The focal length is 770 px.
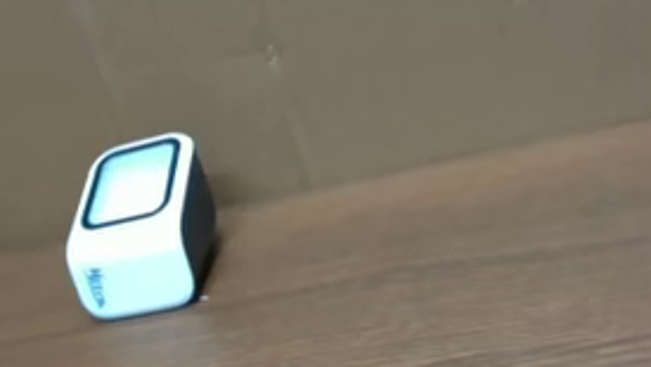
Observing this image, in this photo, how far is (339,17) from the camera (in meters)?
0.591

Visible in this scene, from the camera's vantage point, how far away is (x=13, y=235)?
731 millimetres

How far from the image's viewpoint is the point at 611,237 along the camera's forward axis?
18.27 inches

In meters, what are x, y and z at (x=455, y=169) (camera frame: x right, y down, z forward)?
(0.101, -0.010, 0.613)

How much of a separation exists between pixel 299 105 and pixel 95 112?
0.593ft

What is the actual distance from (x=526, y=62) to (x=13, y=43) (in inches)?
16.52

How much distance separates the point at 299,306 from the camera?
492 mm

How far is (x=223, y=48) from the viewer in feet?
2.019

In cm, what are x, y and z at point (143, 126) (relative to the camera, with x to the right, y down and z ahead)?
(-15.8, -4.9, 65.7)

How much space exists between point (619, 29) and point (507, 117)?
0.098 m

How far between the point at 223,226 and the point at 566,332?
32.4 centimetres

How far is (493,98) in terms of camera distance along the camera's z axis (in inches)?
23.58

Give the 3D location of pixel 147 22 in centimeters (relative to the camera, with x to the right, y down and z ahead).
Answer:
(-14.4, -12.9, 61.7)

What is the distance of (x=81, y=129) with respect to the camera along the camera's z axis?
2.194ft

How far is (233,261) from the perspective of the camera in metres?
0.577

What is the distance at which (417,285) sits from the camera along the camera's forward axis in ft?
1.564

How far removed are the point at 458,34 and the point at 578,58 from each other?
0.089 m

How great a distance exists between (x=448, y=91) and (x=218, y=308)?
0.798ft
